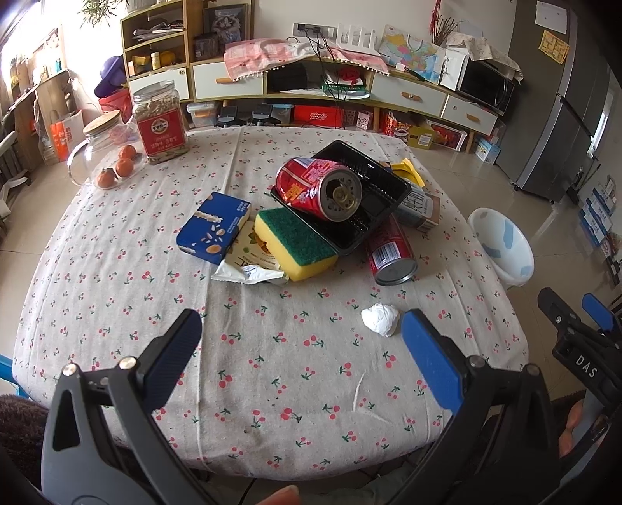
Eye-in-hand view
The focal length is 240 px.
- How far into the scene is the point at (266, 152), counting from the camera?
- 42.1 centimetres.
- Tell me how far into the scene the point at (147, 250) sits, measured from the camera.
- 26.4 centimetres.
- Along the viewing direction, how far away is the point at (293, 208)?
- 23.4 centimetres.
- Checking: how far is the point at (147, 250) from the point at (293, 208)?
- 19.8 centimetres.
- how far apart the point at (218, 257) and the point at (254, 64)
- 108.6 centimetres.
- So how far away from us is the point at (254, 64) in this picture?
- 88.5 centimetres.
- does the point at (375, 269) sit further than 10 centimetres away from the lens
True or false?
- True.
